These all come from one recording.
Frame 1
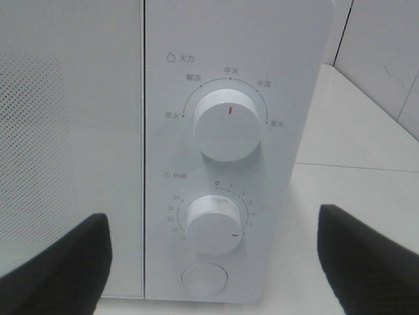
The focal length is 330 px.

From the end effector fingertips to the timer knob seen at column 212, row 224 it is 9 cm.
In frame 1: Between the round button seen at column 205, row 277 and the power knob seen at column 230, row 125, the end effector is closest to the power knob.
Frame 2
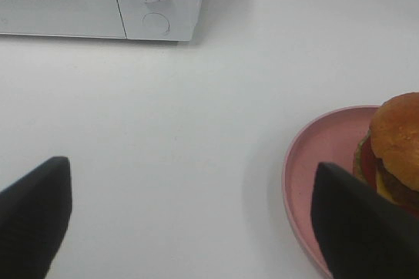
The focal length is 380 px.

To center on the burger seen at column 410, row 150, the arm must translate right.
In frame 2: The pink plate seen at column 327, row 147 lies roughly 30 cm from the fingertips.
